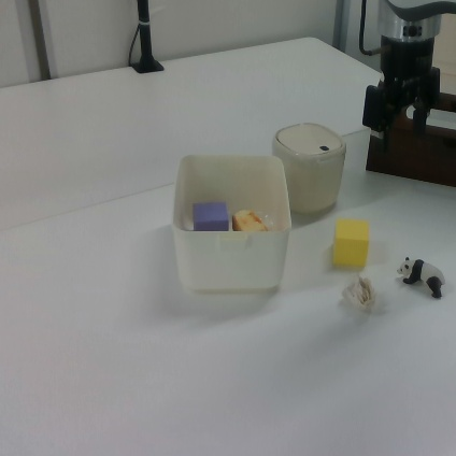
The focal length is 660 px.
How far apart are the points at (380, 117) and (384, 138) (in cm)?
4.0
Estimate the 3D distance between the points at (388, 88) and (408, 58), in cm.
5.1
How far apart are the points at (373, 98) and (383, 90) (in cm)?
1.7
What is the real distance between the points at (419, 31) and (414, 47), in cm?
2.5
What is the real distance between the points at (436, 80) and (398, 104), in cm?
9.3
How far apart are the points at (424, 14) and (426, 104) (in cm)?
26.0
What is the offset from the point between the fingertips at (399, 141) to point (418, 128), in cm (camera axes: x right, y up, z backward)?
3.2, 2.2, -2.1
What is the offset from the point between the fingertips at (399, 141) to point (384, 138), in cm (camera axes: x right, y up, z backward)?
-2.7, 0.0, 4.9
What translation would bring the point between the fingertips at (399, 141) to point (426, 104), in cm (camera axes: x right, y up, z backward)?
4.0, 5.5, 0.8
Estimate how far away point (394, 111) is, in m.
0.931
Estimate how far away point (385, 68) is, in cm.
91.9
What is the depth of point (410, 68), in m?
0.902
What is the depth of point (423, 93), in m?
0.964
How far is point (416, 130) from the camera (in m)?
1.024
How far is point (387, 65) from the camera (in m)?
0.914
